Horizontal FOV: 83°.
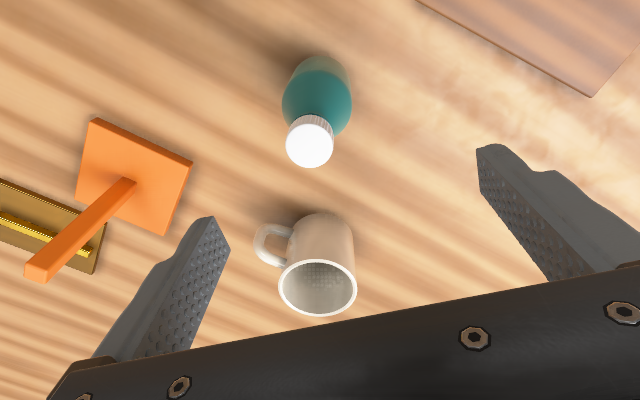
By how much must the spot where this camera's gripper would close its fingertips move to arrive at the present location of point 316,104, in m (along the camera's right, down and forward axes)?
(-0.012, -0.063, 0.080)

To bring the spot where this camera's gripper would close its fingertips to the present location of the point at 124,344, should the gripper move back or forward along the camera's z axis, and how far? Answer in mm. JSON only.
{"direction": "back", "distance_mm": 55}

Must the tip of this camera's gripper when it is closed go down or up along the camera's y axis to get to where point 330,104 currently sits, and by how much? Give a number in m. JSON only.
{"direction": "up", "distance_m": 0.065}

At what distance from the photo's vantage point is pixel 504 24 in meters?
0.28

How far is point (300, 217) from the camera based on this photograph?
40.2cm

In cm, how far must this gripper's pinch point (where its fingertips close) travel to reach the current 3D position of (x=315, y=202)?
23.9

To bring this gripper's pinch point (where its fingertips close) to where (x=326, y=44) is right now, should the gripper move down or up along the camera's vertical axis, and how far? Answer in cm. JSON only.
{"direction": "up", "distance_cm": 13.5}

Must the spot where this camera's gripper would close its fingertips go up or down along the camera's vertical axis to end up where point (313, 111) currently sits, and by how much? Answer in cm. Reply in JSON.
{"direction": "up", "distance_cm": 5.7}

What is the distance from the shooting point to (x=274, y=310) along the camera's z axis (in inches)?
19.00

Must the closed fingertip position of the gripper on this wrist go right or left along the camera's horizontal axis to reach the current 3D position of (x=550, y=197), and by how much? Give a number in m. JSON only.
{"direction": "right", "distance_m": 0.053}

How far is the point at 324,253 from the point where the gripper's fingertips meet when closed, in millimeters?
187

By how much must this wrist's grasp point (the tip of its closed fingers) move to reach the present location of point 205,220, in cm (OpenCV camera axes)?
(-5.8, 0.7, 0.2)

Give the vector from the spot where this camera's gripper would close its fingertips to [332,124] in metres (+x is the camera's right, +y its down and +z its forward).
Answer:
(-0.001, -0.051, 0.083)

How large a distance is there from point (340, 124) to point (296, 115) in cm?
3.5

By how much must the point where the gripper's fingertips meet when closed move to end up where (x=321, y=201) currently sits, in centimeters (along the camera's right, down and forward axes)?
(-0.8, 0.0, 23.8)

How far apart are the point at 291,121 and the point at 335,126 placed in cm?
3.0

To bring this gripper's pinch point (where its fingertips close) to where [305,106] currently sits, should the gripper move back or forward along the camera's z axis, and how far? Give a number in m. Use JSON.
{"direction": "forward", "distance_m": 0.080}

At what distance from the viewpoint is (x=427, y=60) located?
0.31 m

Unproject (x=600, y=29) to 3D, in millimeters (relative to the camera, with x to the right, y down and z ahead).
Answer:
(221, -134, 283)

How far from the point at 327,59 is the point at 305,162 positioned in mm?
128
